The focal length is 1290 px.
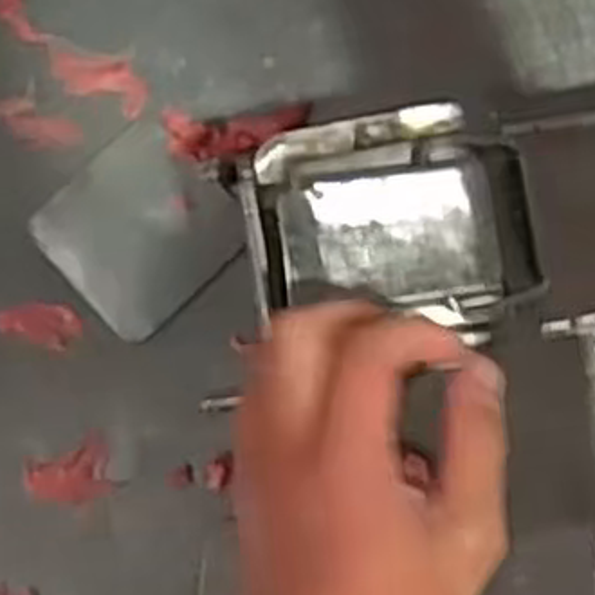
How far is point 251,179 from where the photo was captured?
21.22 inches

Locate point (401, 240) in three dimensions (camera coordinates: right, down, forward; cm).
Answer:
(4.1, -2.3, 51.3)

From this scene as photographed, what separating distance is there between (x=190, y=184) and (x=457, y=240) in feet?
0.637

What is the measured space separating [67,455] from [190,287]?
10.4 centimetres

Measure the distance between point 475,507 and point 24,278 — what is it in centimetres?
32.0

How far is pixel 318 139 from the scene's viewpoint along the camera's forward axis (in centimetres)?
53.8

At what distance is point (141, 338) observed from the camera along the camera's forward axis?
663 mm

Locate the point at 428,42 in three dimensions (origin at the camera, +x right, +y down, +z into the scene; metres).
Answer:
(0.067, -0.132, 0.660)

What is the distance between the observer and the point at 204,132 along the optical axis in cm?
66.5

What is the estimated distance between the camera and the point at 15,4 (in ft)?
2.240

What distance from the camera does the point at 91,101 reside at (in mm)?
673

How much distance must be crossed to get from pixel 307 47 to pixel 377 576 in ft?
1.077

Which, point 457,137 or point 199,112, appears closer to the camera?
point 457,137

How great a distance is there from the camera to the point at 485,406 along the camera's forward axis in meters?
0.453

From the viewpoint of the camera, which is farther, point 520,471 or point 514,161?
point 520,471

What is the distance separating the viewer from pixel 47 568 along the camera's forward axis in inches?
26.14

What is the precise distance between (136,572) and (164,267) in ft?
0.497

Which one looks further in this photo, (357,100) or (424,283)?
(357,100)

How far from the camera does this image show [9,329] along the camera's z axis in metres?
0.673

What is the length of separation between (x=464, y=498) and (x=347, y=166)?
15.4 centimetres

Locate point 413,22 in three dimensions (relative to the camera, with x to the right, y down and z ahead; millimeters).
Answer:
(60, -143, 662)
